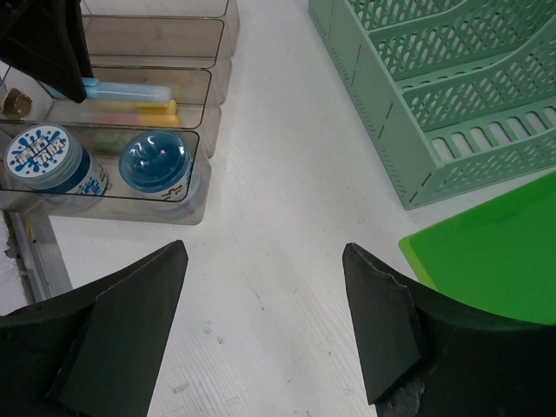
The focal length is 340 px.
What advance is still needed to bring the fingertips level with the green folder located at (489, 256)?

10 cm

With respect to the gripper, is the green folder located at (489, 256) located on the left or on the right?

Right

